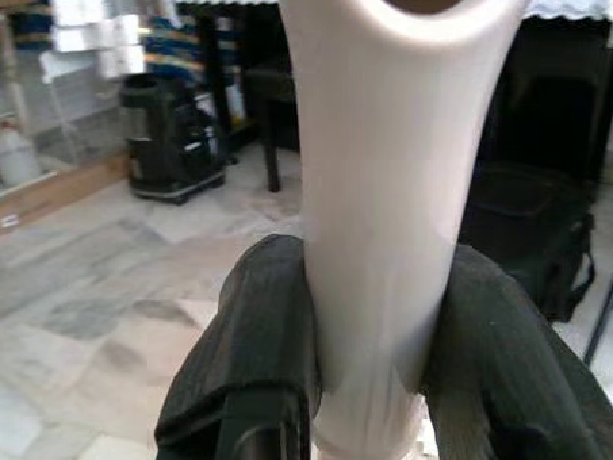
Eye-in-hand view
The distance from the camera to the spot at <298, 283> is 7.9 cm.
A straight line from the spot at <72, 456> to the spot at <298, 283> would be 118.9 cm long.
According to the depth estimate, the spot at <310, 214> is 7.5 cm from the camera.
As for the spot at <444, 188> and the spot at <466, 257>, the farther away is the spot at <466, 257>.
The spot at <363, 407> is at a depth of 9.1 cm.
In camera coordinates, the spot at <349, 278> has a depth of 7.4 cm.
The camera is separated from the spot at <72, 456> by 108.8 cm.
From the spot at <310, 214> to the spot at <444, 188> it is 1.9 cm.
